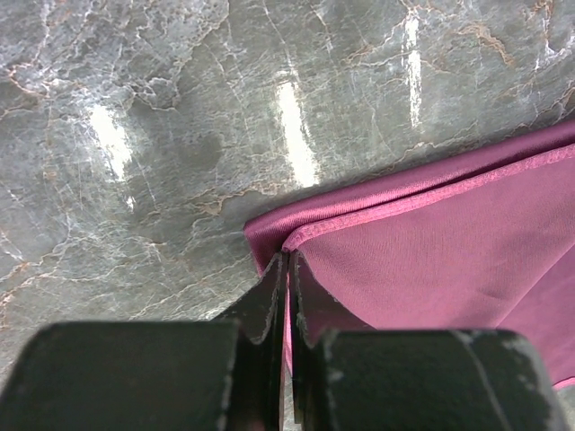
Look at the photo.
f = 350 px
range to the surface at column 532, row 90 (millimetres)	154
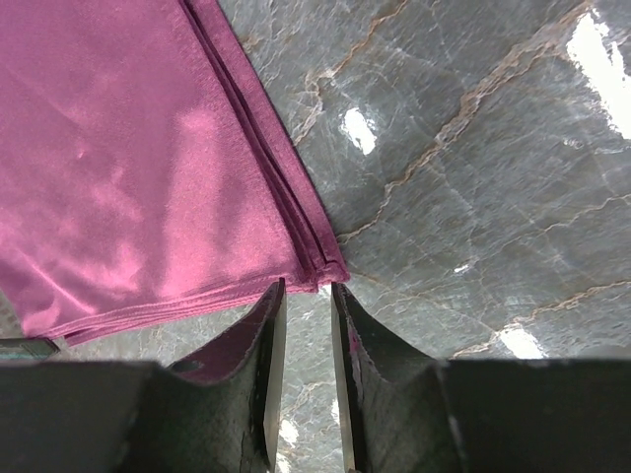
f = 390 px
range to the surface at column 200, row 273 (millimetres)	186
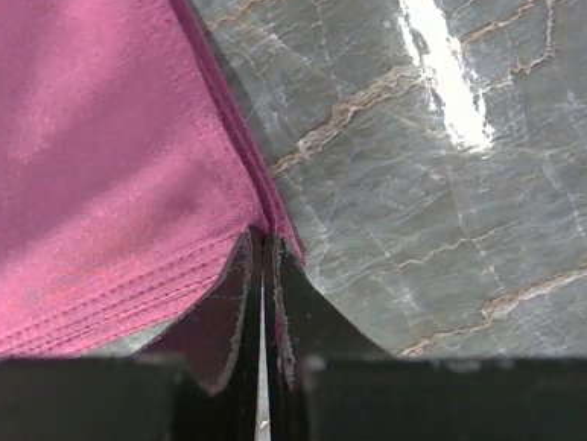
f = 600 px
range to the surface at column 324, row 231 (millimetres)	163
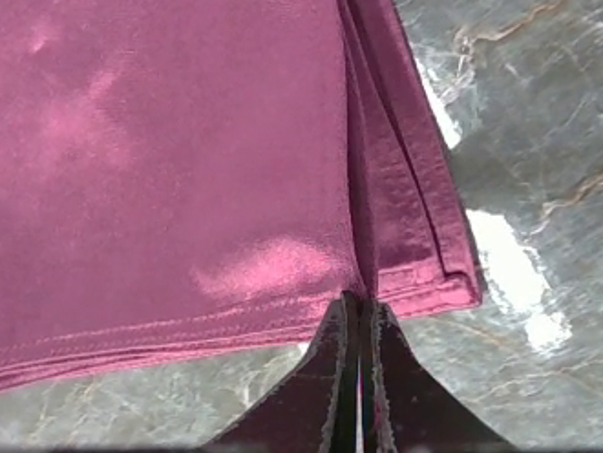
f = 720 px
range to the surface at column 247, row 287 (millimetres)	198
